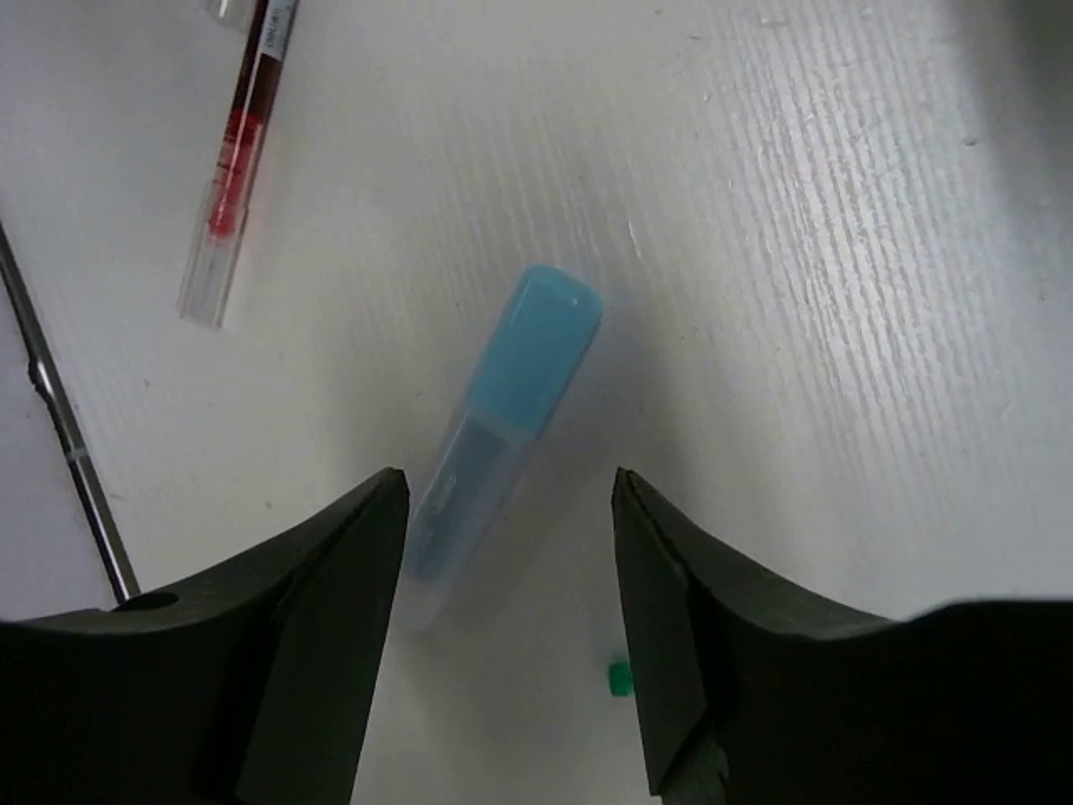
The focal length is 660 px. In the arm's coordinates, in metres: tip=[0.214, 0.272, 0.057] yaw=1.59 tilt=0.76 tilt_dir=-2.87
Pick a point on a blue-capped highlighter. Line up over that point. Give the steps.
Blue-capped highlighter: at (549, 322)
Going straight down, the gripper lands at: (551, 446)
Offset right in the picture ≈ 0.003 m
Offset up in the picture ≈ 0.036 m
Picture right, in the arm's axes = (cos(yaw), sin(yaw)) = (cos(1.59), sin(1.59)) = (-0.019, 1.000)
Picture up, in the arm's axes = (-sin(yaw), cos(yaw)) = (-1.000, -0.019)
Move = offset right · picture right + offset up · picture up = 0.003 · (-0.019, 1.000) + 0.036 · (-1.000, -0.019) = (-0.036, 0.002) m
Target = tip + move = (0.214, 0.272) + (-0.036, 0.002) = (0.178, 0.274) m
Distance to move = √((-0.036)² + 0.002²) = 0.036 m
Lined up before moving (within 0.02 m)? 0.036 ≥ 0.02, so no
